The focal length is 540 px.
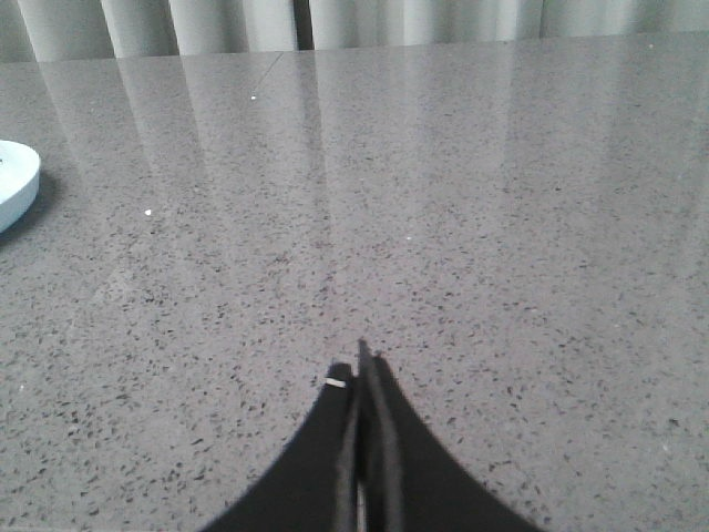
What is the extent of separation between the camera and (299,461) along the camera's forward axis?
7.7cm

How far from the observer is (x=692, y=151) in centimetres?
35.9

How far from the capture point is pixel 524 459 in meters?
0.17

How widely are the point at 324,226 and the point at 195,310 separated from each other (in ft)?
0.29

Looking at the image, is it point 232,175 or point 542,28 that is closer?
point 232,175

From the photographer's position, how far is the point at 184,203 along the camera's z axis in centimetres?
33.8

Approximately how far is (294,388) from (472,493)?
140 mm

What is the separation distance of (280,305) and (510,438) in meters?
0.11

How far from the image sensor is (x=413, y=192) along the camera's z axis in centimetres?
33.3

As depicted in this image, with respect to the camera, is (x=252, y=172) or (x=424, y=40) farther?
(x=424, y=40)

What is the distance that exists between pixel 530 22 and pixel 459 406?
0.61 m

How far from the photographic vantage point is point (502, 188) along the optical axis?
32.9 centimetres

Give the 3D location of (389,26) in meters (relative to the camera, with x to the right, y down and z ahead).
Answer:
(0.048, -0.288, 0.697)

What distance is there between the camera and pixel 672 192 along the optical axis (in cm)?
31.3

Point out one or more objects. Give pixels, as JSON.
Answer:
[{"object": "plate", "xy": [17, 183]}]

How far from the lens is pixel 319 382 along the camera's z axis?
203mm

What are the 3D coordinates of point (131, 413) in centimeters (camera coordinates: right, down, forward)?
(-7.8, 5.7, 19.6)

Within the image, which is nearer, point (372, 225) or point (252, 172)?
point (372, 225)
